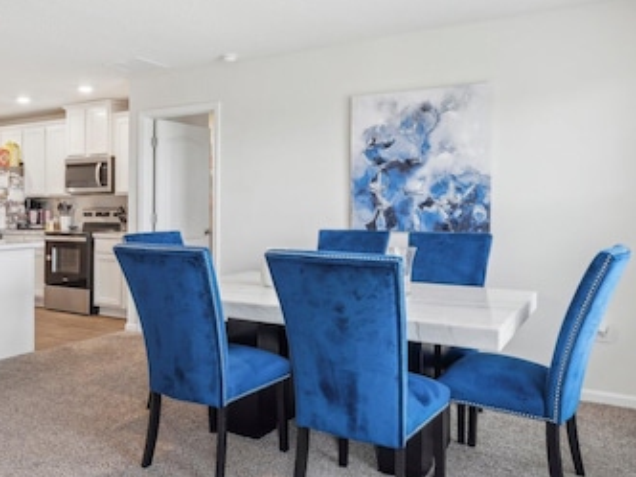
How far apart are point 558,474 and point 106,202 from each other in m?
5.64

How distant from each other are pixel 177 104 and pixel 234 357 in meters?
3.07

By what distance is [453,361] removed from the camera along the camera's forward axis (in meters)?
2.72

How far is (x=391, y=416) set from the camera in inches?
71.7

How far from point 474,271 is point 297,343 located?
1.45 meters

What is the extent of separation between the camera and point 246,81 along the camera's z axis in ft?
14.6

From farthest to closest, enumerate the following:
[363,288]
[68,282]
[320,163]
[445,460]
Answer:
[68,282]
[320,163]
[445,460]
[363,288]

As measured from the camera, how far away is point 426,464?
7.64ft

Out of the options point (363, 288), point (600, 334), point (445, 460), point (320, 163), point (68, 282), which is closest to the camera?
point (363, 288)

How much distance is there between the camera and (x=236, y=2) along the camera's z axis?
3.20 m

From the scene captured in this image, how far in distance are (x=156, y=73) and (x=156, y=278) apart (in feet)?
10.7

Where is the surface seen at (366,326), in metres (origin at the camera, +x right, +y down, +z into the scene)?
(0.16, 0.28, 1.78)

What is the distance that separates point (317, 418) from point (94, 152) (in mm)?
4939

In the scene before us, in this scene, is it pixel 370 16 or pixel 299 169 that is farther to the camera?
pixel 299 169

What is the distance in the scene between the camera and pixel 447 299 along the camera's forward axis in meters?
2.48

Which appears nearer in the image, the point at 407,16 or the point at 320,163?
the point at 407,16

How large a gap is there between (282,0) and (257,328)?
1.87 meters

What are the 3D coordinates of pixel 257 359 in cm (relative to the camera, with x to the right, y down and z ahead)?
(-26, 53, 249)

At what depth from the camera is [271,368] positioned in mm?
2471

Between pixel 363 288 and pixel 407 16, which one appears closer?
pixel 363 288

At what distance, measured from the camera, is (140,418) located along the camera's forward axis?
302 centimetres

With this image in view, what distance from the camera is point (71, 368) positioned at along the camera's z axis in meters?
3.96

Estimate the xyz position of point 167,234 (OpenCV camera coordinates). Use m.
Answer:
(-0.88, -0.03, 3.29)
